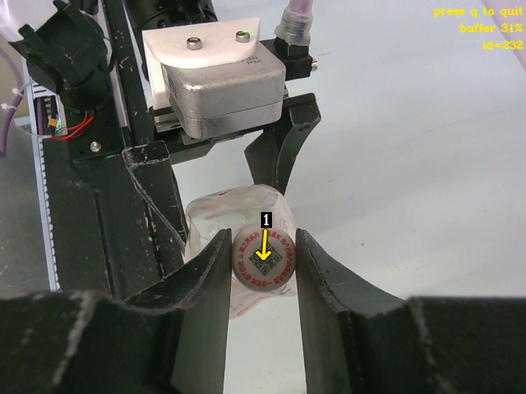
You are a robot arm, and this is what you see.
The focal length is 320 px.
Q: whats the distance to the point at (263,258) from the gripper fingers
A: approx. 15 mm
